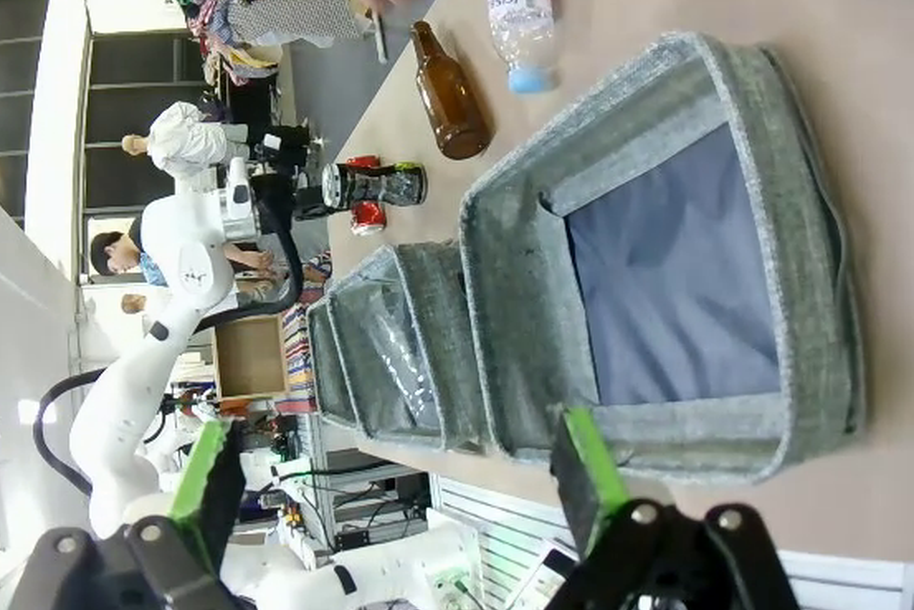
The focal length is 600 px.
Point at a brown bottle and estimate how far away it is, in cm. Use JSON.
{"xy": [453, 109], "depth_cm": 60.1}
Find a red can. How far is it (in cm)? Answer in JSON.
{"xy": [369, 225], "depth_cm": 97.4}
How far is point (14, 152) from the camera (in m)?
4.541
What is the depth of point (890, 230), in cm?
21.9
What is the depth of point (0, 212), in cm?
348.5
